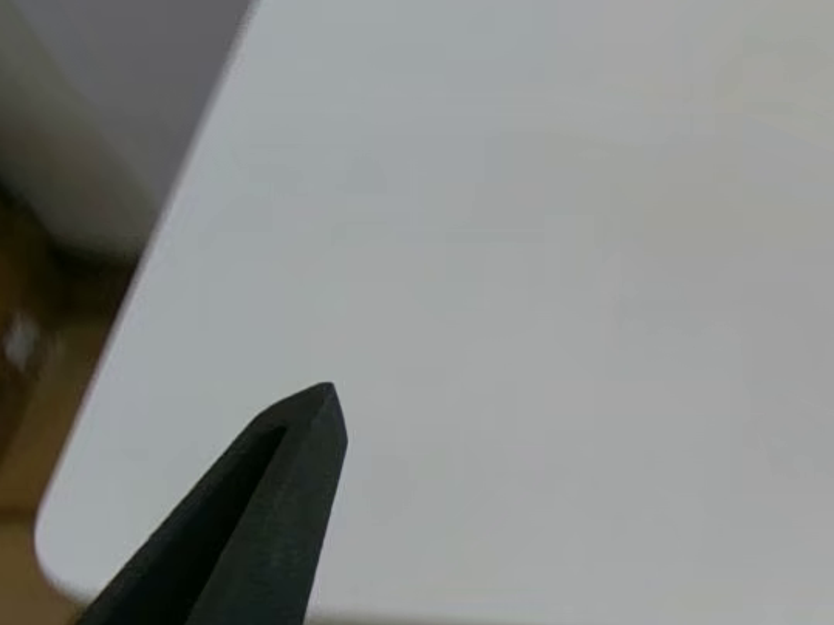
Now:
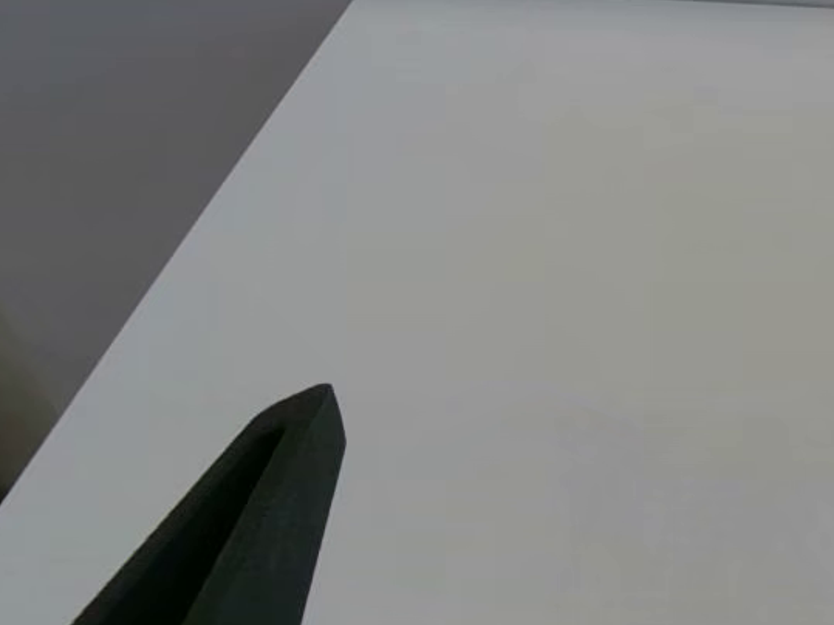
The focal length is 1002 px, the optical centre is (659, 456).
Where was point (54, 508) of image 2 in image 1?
[164, 321]
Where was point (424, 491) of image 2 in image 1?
[499, 298]
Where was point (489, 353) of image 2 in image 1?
[553, 149]
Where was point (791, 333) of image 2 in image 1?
out of view
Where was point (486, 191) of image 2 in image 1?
out of view
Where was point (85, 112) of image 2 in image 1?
out of view
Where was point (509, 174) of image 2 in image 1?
out of view
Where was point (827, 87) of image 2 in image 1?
out of view
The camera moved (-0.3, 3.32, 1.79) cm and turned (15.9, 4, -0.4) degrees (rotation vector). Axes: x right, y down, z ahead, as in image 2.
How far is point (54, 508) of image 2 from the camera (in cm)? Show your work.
In image 1: (164, 321)
Lens distortion: small
With the camera's turn undone = (164, 321) rotated by (-15.9, -4, 0.4) degrees = (73, 597)
Shift in y = 597 - 508 = 89 px
Pixels from centre = 597 - 456 = 141 px
Depth = (focal length * move down - pixels from centre * move ahead) / shift = (1002 * 3.32 - 141 * 1.79) / 89 = (3326.64 - 252.39) / 89 = 3074.25 / 89 = 34.5 cm
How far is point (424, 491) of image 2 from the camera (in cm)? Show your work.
In image 1: (499, 298)
Lens distortion: small
With the camera's turn undone = (499, 298) rotated by (-15.9, -4, 0.4) degrees = (427, 576)
Shift in y = 576 - 491 = 85 px
Pixels from centre = 576 - 456 = 120 px
Depth = (focal length * move down - pixels from centre * move ahead) / shift = (1002 * 3.32 - 120 * 1.79) / 85 = (3326.64 - 214.8) / 85 = 3111.84 / 85 = 36.6 cm
